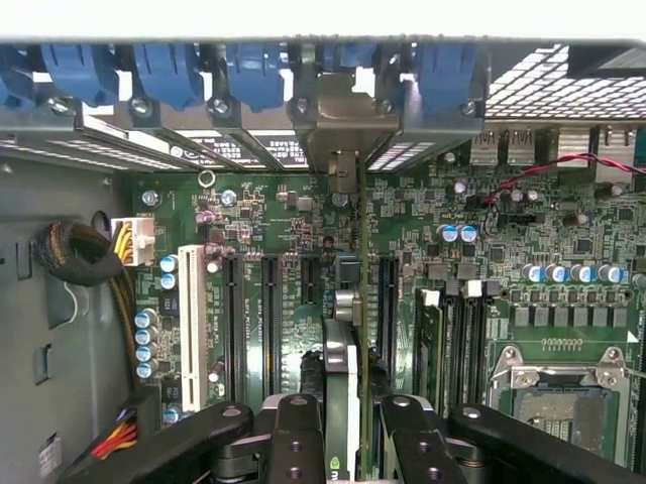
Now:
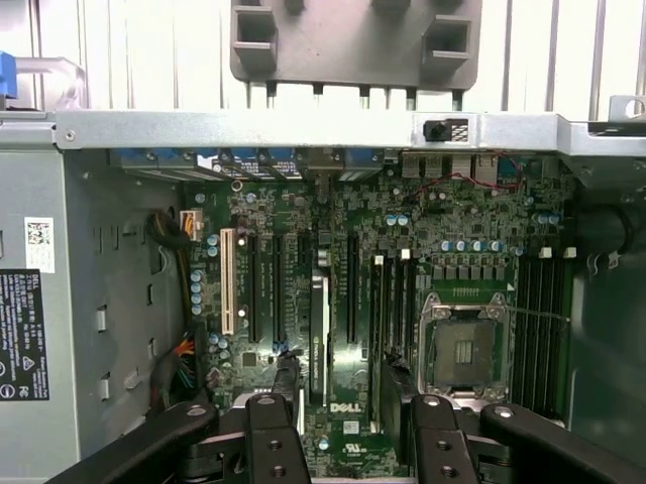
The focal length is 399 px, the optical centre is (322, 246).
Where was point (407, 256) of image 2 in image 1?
[477, 292]
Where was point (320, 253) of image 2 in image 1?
[340, 295]
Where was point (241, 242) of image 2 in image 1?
[212, 267]
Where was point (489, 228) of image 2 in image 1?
[600, 246]
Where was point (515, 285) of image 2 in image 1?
[639, 335]
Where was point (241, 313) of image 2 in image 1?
[213, 376]
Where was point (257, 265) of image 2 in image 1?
[238, 302]
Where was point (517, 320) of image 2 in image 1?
[641, 388]
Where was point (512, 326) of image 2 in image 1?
[633, 397]
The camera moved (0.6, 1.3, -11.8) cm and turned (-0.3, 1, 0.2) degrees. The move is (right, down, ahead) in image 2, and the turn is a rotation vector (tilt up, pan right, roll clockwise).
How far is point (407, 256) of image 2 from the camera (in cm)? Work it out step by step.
Match in image 1: (477, 292)
Lens distortion: small
Without the rotation = (477, 292) rotated by (0.3, -1, -0.2) degrees = (469, 289)
Parallax in x = 469 − 407 = 62 px
Pixels from centre = 469 − 322 = 147 px
Depth = (focal length × move right − pixels from centre × move ahead) / parallax = (399 × 0.6 − 147 × (-11.8)) / 62 = (239.4 − (-1734.6)) / 62 = 1974 / 62 = 31.8 cm
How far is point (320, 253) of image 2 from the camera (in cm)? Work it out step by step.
Match in image 1: (340, 295)
Lens distortion: small
Without the rotation = (340, 295) rotated by (0.3, -1, -0.2) degrees = (333, 293)
Parallax in y = 293 − 253 = 40 px
Pixels from centre = 293 − 246 = 47 px
Depth = (focal length × move down − pixels from centre × move ahead) / parallax = (399 × 1.3 − 47 × (-11.8)) / 40 = (518.7 − (-554.6)) / 40 = 1073.3 / 40 = 26.8 cm
